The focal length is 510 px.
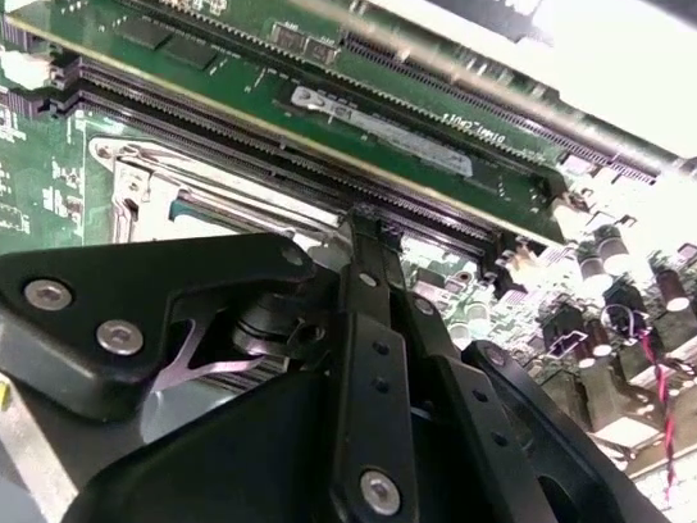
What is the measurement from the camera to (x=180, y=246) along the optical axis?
9.5cm

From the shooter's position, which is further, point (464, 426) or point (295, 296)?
point (295, 296)

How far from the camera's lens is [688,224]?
0.15 m

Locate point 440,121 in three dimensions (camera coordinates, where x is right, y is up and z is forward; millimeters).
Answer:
(25, 38, 139)

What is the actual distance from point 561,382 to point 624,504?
123 mm

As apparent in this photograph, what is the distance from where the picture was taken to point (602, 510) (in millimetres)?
86

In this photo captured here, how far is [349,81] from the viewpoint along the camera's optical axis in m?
0.14

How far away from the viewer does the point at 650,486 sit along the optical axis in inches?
6.96

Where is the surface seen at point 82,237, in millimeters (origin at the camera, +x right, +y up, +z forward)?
(-100, 9, 188)

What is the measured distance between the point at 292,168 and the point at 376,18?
5.1 cm

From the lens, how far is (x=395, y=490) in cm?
6.3

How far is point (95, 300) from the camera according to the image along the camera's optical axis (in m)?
0.07

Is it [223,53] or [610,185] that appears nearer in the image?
[223,53]

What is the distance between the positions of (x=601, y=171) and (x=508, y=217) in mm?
41

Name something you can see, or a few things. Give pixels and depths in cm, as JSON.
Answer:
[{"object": "socket", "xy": [156, 195], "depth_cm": 16.1}, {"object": "green memory stick", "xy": [393, 132], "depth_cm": 12.7}]

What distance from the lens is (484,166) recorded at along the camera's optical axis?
134mm

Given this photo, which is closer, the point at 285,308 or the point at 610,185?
the point at 285,308

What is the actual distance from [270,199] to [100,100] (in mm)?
57
